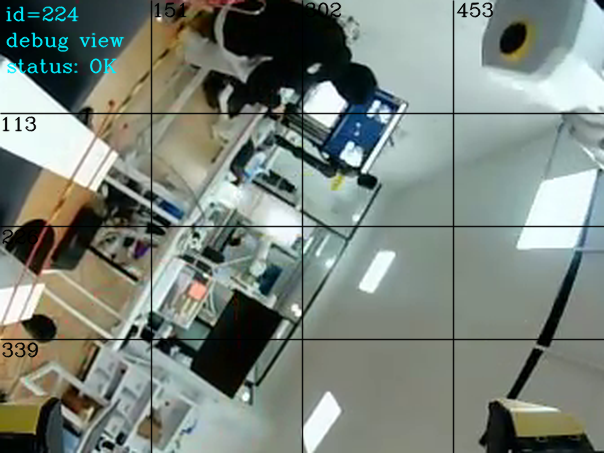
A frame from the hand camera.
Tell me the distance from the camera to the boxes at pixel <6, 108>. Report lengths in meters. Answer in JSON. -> {"estimate_m": 0.22}
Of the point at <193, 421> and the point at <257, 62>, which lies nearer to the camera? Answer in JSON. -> {"estimate": "point at <257, 62>"}
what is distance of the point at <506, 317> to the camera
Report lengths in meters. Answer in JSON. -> {"estimate_m": 2.10}
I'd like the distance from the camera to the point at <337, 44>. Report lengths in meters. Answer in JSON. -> {"estimate_m": 1.59}
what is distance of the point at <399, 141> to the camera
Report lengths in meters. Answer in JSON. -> {"estimate_m": 4.63}
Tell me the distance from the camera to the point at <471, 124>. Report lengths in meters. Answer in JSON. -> {"estimate_m": 3.38}
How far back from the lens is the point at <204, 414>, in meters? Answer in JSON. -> {"estimate_m": 4.43}
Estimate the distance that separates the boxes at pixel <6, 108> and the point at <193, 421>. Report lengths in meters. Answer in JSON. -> {"estimate_m": 4.94}
